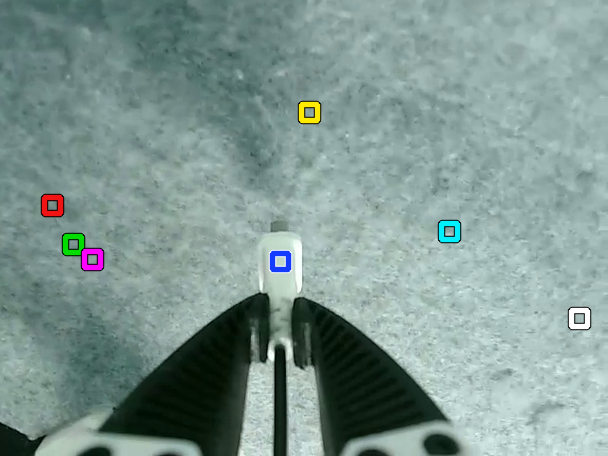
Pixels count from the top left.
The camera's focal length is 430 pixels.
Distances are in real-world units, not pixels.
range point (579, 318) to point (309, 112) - 161 mm
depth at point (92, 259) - 198 mm
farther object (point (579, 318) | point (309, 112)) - point (579, 318)
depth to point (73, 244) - 195 mm
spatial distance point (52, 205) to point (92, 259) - 29 mm
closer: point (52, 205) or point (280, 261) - point (280, 261)
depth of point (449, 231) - 186 mm
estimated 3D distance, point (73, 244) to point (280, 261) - 117 mm
